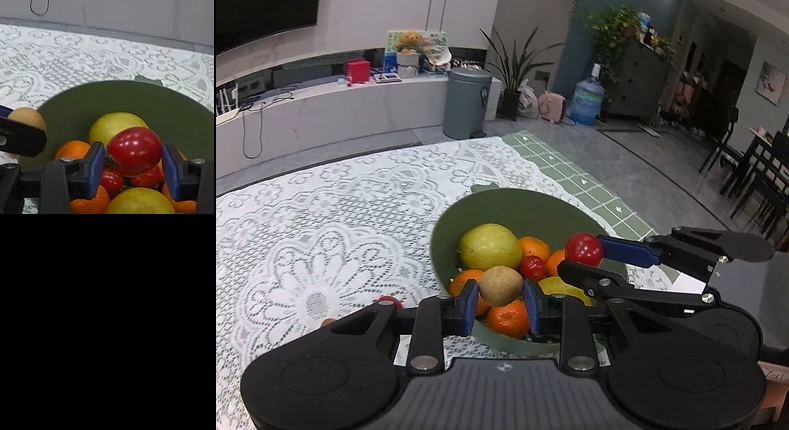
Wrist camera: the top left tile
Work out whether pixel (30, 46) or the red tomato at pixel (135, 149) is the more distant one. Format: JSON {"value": "pixel (30, 46)"}
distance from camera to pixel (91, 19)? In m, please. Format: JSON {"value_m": 1.598}
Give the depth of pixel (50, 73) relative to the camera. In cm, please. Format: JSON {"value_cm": 45.2}
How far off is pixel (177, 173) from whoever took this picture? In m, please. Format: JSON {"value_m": 0.104}
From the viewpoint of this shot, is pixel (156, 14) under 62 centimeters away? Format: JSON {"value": false}
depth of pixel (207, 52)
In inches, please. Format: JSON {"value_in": 59.5}
